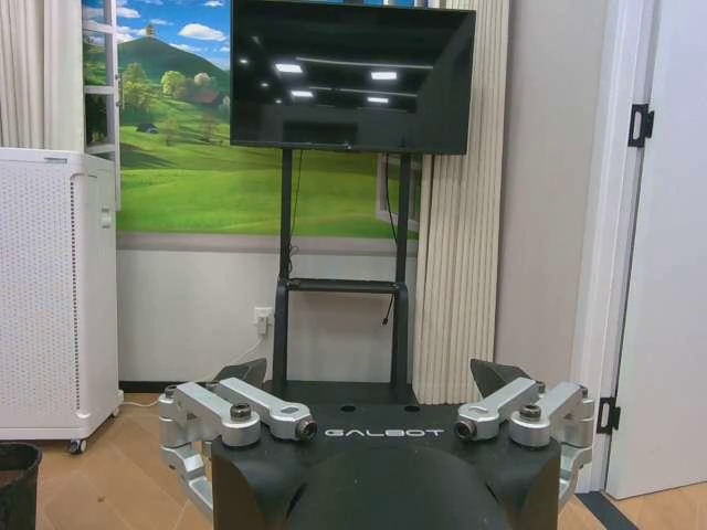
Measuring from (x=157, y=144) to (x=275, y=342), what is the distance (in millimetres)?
1033

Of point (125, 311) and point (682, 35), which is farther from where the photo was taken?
point (125, 311)

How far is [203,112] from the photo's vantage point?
1914 mm

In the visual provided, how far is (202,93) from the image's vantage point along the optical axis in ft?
6.240

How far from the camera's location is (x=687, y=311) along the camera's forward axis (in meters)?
1.412

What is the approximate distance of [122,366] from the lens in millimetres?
2061

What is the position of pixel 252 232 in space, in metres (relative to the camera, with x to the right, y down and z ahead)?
(-0.443, -0.167, 2.007)

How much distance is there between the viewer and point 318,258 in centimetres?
204.5

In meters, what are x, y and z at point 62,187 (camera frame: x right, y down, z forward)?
(-0.940, -0.268, 1.411)

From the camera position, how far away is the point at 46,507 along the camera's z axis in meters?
1.231

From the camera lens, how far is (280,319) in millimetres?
1815

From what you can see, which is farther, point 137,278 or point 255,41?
point 137,278

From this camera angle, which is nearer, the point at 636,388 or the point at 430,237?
the point at 636,388

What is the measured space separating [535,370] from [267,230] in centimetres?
127.4

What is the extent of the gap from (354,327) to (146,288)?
0.995 metres

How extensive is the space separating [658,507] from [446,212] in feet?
4.246

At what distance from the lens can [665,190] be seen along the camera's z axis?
132.5 centimetres

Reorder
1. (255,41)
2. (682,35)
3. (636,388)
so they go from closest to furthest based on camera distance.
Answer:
1. (682,35)
2. (636,388)
3. (255,41)

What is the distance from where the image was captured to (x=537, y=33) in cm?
169.2

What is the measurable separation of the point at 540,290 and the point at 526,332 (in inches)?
7.91

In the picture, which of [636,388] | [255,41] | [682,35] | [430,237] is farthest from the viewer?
[430,237]

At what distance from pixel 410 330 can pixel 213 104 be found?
4.455 feet

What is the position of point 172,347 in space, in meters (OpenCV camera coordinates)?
(-0.838, 0.379, 2.063)
